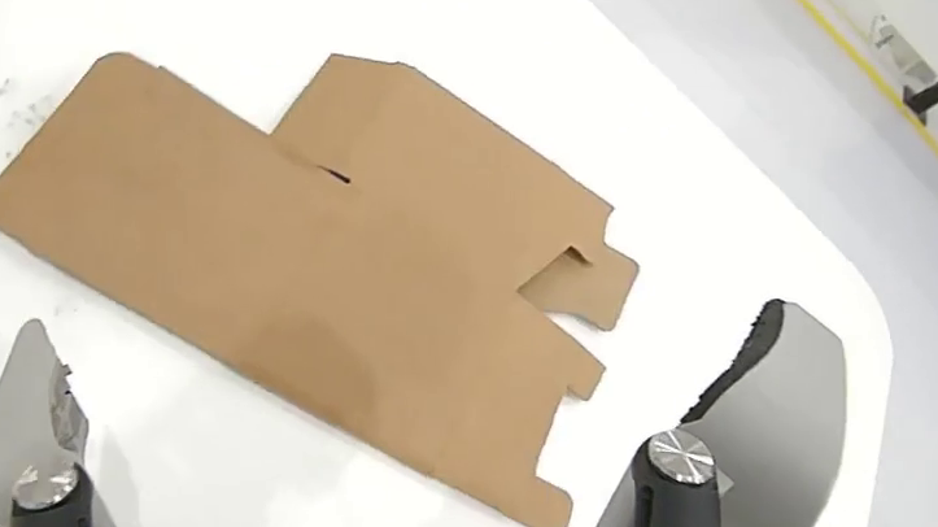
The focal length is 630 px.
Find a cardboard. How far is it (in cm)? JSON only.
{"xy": [366, 295], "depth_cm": 23.8}
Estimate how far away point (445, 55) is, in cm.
31.7
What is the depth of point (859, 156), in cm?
195.6
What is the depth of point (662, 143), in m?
0.36
